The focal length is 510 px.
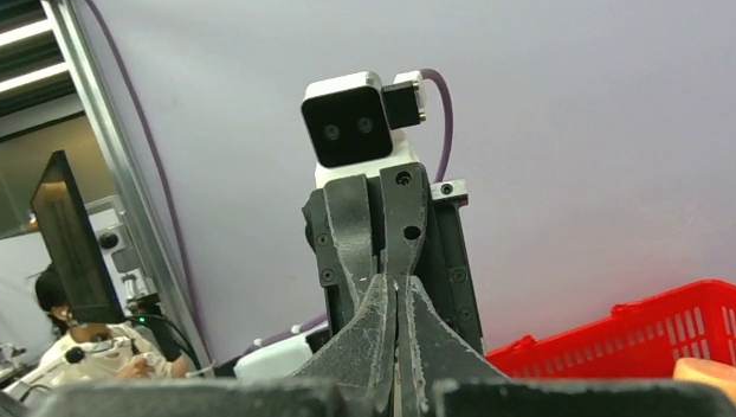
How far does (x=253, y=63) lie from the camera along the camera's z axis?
0.746m

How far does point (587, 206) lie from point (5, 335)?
478.1cm

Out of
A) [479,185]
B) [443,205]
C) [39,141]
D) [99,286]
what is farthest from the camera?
[39,141]

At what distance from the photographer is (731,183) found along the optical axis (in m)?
0.723

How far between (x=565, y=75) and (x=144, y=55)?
1.969ft

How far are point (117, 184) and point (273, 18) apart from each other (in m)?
0.324

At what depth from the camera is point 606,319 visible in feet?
2.336

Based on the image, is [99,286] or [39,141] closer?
[99,286]

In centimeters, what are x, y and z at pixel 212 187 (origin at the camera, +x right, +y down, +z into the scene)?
(-22.5, -2.9, 76.3)

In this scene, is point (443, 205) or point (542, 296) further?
point (542, 296)

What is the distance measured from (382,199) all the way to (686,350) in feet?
2.271

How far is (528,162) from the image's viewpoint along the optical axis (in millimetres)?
733

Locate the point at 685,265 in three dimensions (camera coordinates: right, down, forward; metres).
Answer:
(0.483, 0.087, 0.734)

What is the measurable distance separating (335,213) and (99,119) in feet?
2.085

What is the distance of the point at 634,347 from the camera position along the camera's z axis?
2.341ft

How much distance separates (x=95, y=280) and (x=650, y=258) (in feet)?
2.508

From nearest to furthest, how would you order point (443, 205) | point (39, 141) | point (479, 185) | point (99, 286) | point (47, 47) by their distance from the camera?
point (443, 205)
point (99, 286)
point (479, 185)
point (47, 47)
point (39, 141)

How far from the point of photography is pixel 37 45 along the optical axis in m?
3.978

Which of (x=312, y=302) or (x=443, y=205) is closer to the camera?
(x=443, y=205)

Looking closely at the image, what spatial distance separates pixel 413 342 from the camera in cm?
9.5

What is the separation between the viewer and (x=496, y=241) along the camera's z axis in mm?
743

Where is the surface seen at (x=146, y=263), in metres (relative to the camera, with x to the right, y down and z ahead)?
(-0.320, 0.081, 0.760)

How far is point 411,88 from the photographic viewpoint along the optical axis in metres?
0.265
